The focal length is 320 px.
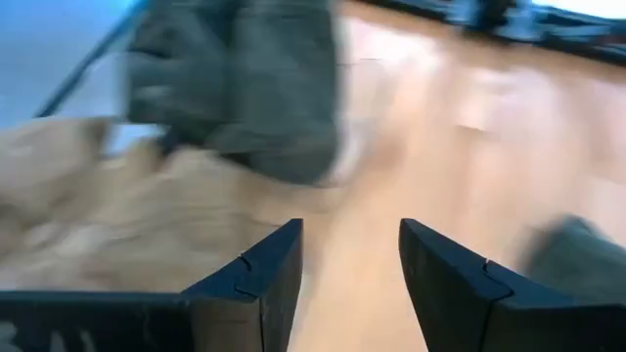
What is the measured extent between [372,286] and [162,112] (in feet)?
0.916

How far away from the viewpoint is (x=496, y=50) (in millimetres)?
501

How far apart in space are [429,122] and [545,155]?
15.8cm

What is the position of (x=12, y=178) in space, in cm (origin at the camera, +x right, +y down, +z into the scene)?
(-24.3, -0.1, 25.0)

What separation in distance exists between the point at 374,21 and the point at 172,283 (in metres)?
0.494

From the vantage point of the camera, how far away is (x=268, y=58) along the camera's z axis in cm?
23.8

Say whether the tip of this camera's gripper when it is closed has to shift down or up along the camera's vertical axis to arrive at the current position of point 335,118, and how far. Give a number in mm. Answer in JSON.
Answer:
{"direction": "up", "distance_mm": 71}

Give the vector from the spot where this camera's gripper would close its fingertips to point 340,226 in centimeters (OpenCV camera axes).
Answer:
(2.0, 3.8, 27.6)

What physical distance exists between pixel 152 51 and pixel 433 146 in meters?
0.351

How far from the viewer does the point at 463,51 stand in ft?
1.640

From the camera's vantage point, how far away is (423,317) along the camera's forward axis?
0.280 feet

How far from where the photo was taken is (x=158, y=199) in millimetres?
265

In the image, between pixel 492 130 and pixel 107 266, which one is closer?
pixel 107 266

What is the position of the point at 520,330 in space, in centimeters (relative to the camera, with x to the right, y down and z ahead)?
(3.0, 2.2, 4.6)

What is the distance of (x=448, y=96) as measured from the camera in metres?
0.464

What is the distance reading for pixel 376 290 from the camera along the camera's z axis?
354 mm

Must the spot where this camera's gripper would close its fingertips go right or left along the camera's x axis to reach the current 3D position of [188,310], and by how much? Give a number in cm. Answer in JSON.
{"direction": "left", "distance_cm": 2.6}

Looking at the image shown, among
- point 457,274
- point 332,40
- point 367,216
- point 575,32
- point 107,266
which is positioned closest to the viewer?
point 457,274

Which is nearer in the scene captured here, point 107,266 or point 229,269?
point 229,269

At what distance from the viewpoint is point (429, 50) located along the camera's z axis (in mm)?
502

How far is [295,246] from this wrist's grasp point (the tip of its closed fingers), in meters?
0.023

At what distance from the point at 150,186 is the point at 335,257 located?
0.212 m

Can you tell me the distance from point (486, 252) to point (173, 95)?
0.371 m

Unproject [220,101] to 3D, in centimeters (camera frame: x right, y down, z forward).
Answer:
(-7.4, -6.1, 24.5)

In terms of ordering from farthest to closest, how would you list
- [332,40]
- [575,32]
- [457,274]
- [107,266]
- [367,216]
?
[575,32] > [367,216] > [332,40] > [107,266] > [457,274]

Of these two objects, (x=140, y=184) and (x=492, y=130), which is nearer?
(x=140, y=184)

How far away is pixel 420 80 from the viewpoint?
477 mm
